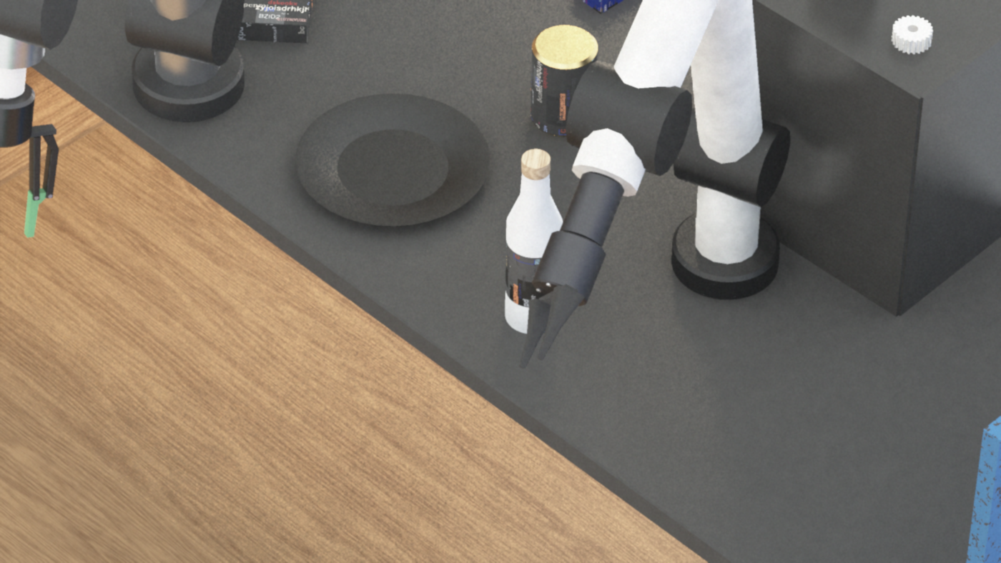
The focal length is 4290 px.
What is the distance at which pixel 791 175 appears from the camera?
465.9 cm

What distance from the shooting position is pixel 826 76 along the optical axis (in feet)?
14.843

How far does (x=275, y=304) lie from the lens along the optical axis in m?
5.744

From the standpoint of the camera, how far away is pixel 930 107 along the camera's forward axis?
4457 millimetres

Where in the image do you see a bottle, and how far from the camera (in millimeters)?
(528, 236), 4533 millimeters

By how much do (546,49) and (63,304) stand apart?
3.849ft

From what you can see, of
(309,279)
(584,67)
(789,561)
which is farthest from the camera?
(309,279)

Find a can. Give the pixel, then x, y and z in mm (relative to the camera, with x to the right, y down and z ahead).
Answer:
(558, 73), at (64, -232, 4787)

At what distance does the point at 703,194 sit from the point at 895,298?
0.239 m

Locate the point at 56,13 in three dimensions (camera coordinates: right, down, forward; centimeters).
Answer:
(-44.0, -26.6, 425.2)

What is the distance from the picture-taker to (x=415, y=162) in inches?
189.72

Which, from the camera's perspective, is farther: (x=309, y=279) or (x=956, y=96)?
(x=309, y=279)

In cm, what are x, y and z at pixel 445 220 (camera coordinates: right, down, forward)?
(-6.1, -6.8, 475.8)

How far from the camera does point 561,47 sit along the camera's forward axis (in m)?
4.801

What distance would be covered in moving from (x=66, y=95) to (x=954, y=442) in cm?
190.2

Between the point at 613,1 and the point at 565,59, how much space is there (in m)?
0.248

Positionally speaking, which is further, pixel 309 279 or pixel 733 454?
pixel 309 279

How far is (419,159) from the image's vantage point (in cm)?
482.2

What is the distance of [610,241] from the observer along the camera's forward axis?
15.541ft
